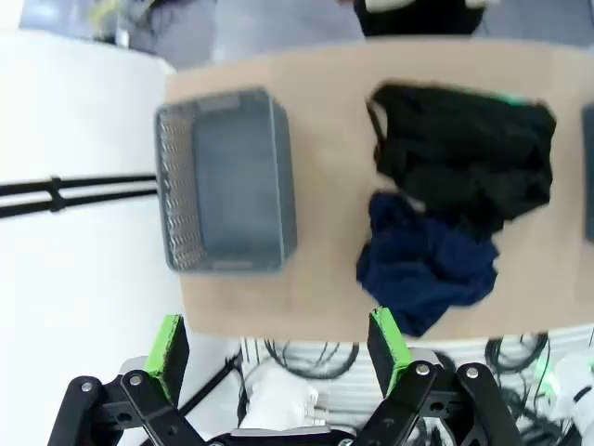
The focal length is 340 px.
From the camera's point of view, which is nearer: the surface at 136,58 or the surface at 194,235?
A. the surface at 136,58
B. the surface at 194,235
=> B. the surface at 194,235
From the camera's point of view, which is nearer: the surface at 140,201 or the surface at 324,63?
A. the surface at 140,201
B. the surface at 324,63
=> B. the surface at 324,63
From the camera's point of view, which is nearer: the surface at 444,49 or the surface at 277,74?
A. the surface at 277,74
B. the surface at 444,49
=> B. the surface at 444,49
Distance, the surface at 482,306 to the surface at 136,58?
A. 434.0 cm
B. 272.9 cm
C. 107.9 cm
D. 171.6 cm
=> D. 171.6 cm
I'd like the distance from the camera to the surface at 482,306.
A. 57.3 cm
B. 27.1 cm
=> A. 57.3 cm
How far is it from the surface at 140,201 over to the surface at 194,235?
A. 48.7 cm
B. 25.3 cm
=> A. 48.7 cm
